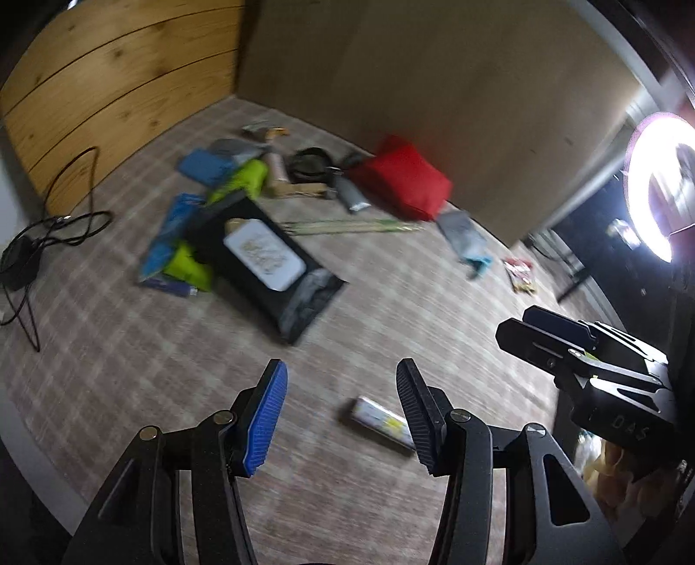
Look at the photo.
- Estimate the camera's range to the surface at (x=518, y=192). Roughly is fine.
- 29 centimetres
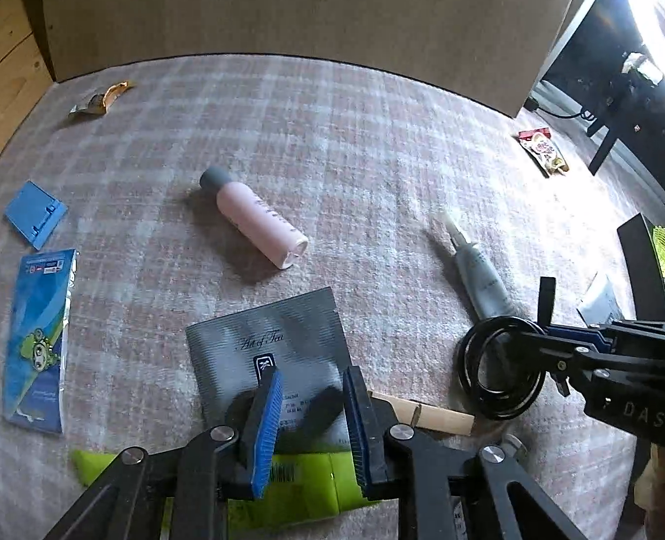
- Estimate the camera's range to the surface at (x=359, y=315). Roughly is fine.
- 15 centimetres
